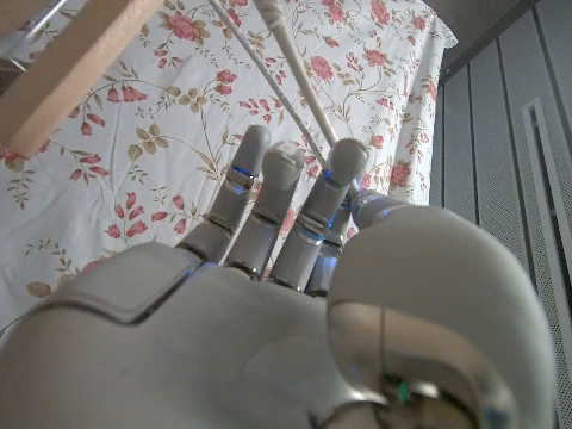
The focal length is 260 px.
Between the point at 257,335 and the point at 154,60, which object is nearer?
the point at 257,335

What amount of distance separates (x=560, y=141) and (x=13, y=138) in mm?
1688

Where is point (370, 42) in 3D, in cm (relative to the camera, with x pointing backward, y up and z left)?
(-78.3, 46.2, -24.6)

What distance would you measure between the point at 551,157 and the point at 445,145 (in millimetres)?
670

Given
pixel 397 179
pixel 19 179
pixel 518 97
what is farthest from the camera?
pixel 518 97

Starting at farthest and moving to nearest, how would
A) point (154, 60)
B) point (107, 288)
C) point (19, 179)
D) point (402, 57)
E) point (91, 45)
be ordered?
point (402, 57)
point (154, 60)
point (19, 179)
point (91, 45)
point (107, 288)

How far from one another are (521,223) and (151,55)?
4.802 ft

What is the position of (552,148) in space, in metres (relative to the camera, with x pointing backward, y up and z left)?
(-1.156, 0.269, -1.181)

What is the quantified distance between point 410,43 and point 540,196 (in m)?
0.857

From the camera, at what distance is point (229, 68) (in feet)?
1.824

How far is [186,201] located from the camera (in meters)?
0.441

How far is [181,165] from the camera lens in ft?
1.499

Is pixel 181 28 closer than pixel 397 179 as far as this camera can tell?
Yes

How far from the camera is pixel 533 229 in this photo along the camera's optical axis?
3.566 feet

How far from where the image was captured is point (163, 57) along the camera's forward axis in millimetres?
504

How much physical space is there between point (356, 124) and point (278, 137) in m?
0.220

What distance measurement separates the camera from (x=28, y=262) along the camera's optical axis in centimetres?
34.0

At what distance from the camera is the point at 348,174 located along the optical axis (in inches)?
4.52

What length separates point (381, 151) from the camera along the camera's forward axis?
64.7 centimetres

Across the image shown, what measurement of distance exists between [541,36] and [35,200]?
7.371ft

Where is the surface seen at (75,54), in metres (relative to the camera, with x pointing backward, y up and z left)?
(-0.136, 0.073, 0.104)

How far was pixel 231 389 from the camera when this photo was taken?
0.173 ft

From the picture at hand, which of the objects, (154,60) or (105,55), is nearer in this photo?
(105,55)
